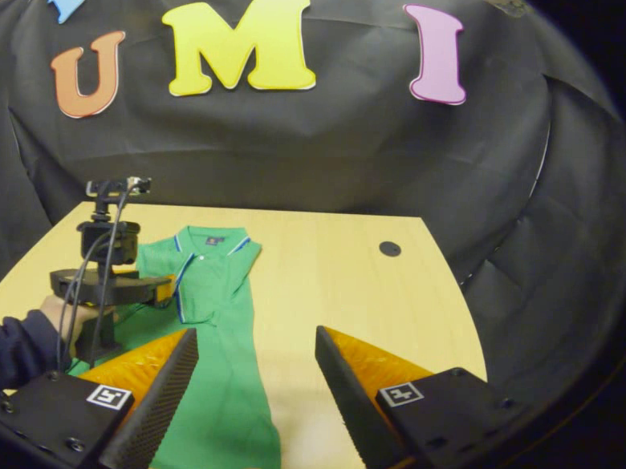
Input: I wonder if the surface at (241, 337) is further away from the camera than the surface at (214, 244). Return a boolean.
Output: False
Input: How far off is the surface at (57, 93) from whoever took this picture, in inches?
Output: Roughly 14.4 inches
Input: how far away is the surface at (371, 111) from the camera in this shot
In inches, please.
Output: Roughly 21.1 inches
